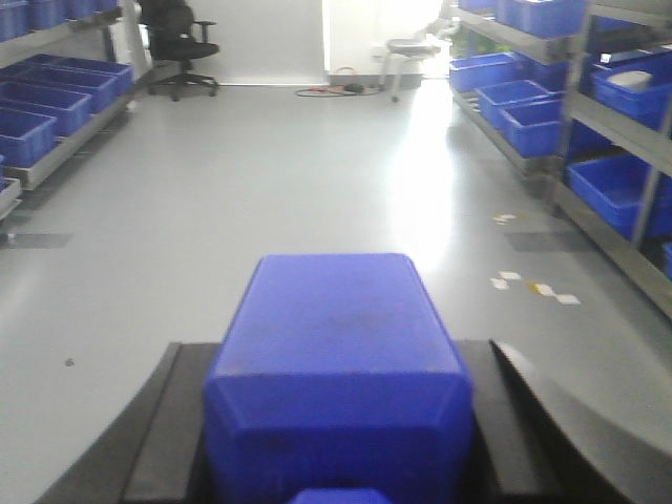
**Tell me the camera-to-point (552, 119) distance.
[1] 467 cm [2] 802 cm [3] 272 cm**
3

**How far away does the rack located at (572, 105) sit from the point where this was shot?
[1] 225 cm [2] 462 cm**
1

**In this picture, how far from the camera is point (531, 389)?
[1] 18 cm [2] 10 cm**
2

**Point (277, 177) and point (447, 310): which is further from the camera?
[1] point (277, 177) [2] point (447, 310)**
1

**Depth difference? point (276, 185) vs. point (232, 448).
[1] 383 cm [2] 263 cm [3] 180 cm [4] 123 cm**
2

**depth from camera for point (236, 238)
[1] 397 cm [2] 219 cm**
2

